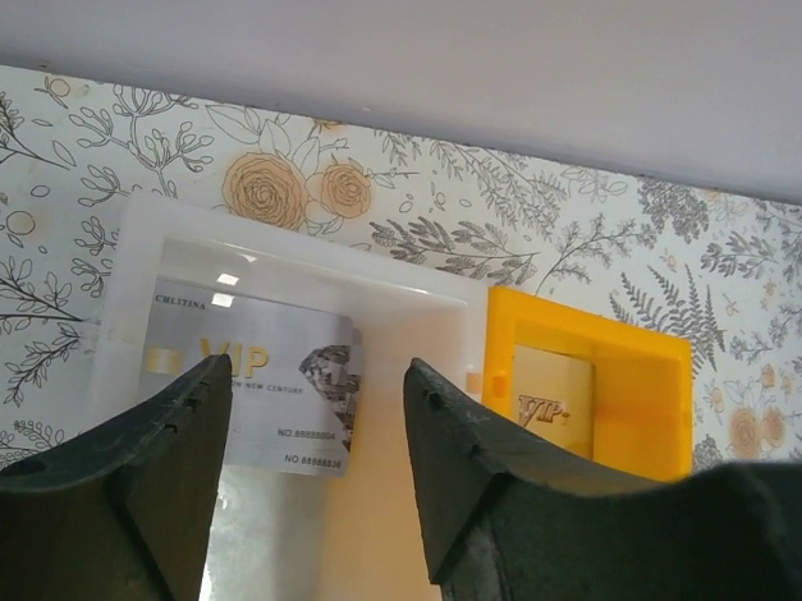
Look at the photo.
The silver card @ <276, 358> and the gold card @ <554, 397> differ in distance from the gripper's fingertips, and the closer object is the silver card.
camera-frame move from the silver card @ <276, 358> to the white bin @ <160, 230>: 0.024m left, 0.040m up and 0.071m back
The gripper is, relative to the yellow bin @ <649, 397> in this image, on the left.
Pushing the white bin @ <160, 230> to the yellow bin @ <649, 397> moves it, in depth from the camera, farther
